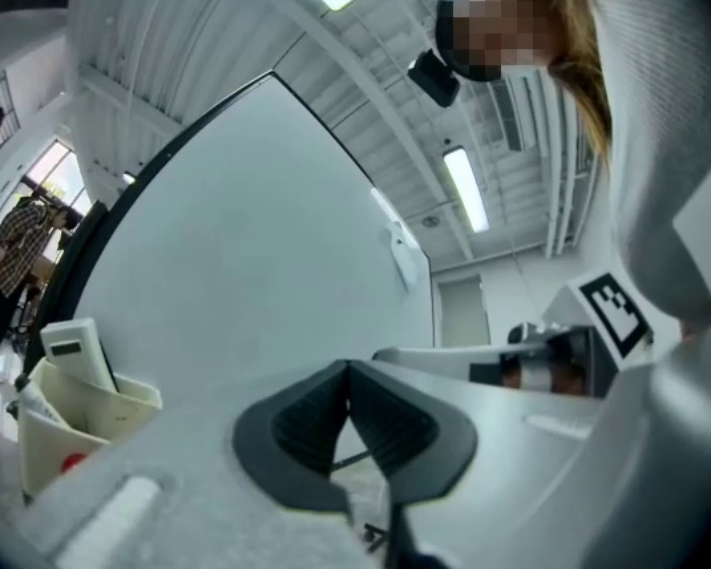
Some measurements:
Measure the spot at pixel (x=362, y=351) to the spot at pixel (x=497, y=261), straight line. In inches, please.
The distance is about 127.1 inches.
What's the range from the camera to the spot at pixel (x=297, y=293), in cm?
About 33.0 centimeters.
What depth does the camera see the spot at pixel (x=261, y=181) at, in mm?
It's 288 millimeters away.
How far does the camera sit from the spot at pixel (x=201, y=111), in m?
1.111 meters or so.
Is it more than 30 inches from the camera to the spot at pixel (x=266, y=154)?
no
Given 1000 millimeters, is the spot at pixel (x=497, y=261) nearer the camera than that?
no
